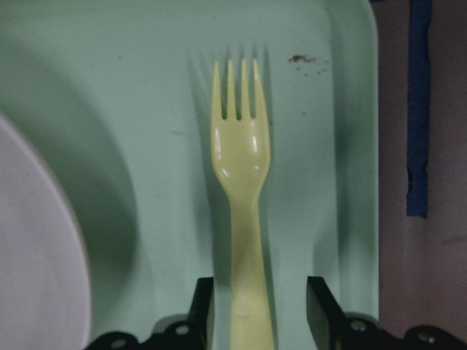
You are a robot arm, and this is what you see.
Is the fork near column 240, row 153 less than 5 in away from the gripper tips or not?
Yes

